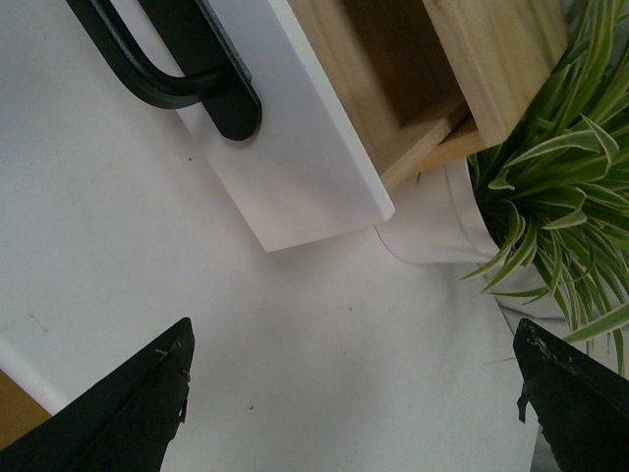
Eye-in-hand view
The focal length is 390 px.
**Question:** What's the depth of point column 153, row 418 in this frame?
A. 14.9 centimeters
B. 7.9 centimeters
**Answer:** B

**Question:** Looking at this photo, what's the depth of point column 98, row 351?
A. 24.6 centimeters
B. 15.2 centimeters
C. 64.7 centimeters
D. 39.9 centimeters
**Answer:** A

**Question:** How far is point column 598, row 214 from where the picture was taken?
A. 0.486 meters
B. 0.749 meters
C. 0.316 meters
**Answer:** C

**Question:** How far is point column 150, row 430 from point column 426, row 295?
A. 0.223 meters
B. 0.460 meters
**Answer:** B

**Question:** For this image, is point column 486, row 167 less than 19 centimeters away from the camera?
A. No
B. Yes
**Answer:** A

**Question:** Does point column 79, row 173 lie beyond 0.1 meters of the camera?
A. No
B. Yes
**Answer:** B

